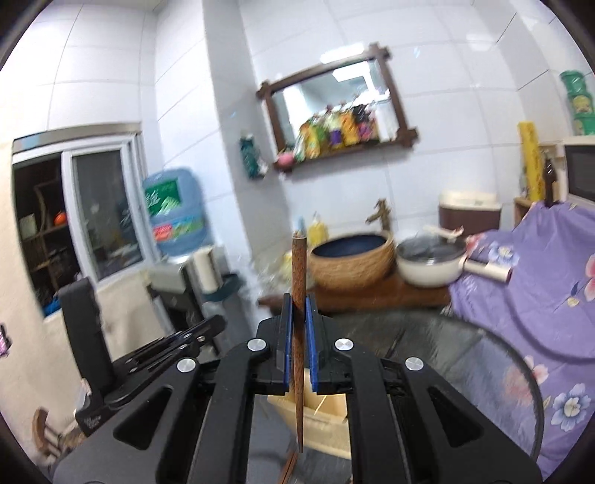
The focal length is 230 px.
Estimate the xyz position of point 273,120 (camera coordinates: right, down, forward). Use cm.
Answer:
(-13.6, -68.5, 117.1)

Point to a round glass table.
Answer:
[483,357]

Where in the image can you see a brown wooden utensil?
[298, 268]

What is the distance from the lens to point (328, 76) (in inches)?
39.01

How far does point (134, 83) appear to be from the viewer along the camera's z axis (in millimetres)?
876

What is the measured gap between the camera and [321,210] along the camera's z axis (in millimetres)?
1250

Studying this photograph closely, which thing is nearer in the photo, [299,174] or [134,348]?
[134,348]

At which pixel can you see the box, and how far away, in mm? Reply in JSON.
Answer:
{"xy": [324, 417], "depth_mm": 225}

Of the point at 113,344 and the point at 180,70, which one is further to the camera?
the point at 180,70

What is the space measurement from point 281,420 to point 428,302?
572 millimetres

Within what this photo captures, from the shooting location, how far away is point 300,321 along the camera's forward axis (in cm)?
11.2

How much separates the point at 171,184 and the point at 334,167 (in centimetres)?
80.3

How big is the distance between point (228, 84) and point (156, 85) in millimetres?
594

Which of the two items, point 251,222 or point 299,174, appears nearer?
point 251,222

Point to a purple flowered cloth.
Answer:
(521, 283)

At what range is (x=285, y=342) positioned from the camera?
0.080 metres

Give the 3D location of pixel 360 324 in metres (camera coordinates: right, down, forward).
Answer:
(0.194, 0.258, 0.653)

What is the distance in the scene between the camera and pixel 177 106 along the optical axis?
96.7cm

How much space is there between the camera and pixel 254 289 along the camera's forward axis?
102.5cm

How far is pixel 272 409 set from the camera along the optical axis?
40.5 cm

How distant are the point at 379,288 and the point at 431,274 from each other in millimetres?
221
